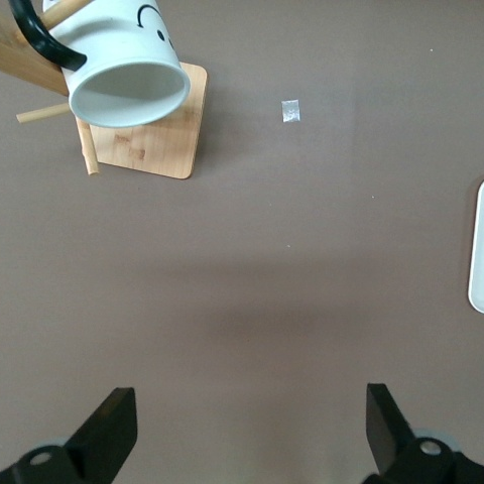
1. Would 'it's to the right of the thin black loop handle' be a correct hint for locating the cup in this photo?
Yes
2. Starting at the thin black loop handle in the picture, which horizontal direction leads toward the cup, left or right?
Right
